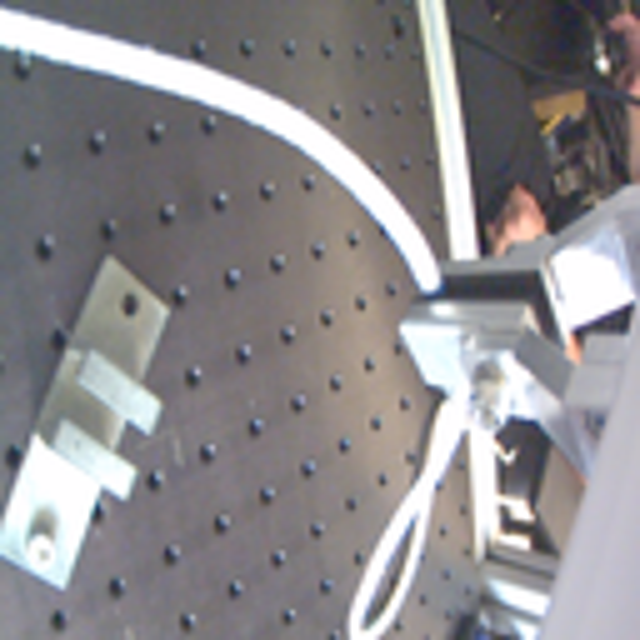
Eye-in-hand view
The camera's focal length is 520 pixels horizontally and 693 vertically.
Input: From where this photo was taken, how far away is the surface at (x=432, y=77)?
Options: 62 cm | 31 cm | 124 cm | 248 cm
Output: 31 cm
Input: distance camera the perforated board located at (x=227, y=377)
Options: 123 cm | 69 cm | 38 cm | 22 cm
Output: 22 cm
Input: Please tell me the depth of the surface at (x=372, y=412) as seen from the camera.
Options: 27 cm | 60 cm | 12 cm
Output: 27 cm
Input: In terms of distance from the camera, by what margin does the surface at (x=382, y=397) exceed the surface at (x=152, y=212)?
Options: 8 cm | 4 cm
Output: 8 cm
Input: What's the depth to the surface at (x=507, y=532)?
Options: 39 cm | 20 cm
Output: 39 cm
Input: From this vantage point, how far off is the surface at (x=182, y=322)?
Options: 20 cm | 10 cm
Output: 20 cm
